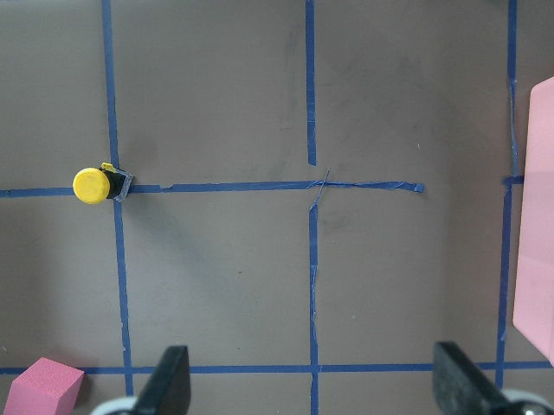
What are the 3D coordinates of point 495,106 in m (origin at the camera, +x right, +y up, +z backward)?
(0.257, 0.121, -0.474)

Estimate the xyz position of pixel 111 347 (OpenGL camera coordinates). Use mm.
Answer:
(-216, -181, -521)

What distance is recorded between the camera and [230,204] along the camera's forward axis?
0.496 metres

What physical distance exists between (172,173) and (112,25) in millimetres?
188

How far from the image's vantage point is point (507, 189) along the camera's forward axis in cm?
48.4

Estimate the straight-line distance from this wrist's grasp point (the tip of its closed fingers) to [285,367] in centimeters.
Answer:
38.5

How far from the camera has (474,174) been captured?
483 mm

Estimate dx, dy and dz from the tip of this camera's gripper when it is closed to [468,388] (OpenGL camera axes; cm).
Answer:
(4.4, 0.5, 4.3)

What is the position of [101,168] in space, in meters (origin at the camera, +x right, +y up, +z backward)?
(-0.215, 0.050, -0.490)

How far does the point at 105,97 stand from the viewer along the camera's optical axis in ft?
1.593

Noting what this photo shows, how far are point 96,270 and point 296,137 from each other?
0.303m

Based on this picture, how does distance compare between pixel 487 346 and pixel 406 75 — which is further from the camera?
pixel 487 346

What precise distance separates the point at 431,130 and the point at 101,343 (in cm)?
49.3

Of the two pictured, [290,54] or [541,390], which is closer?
[290,54]

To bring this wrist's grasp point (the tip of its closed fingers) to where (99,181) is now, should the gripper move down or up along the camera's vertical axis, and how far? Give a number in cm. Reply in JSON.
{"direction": "up", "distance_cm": 8.6}

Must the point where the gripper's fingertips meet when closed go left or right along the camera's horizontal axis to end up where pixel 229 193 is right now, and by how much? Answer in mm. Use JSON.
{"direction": "left", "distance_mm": 71}

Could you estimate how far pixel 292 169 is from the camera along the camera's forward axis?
489 mm

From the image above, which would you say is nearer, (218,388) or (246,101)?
(246,101)

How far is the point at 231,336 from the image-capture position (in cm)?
51.5

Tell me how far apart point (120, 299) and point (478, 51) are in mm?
530

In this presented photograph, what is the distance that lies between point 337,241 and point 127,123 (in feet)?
0.965

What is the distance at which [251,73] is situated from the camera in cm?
47.8

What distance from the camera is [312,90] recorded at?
0.478 m

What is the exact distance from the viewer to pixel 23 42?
481 mm

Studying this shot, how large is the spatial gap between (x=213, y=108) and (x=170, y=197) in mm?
121
